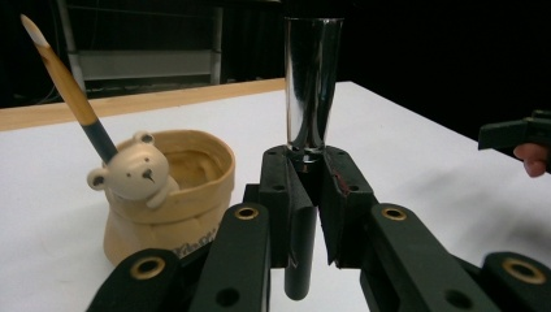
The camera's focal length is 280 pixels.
> How far do you reckon the pencil at (69, 91) is from the spot at pixel (241, 69) (cm)?
207.2
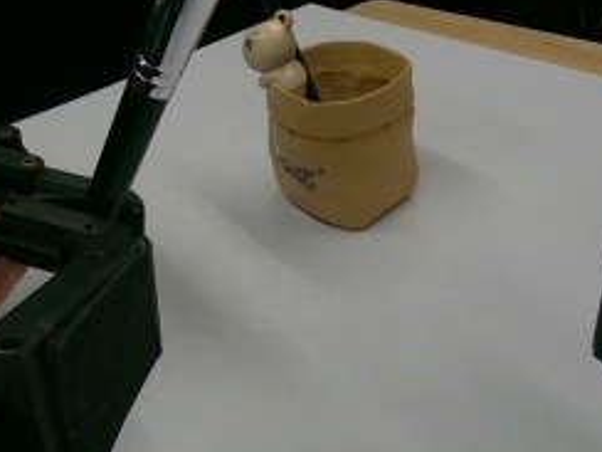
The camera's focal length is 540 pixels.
> How far do you reckon the brush at (166, 60) is from the spot at pixel (92, 290) (cm)?
8.3
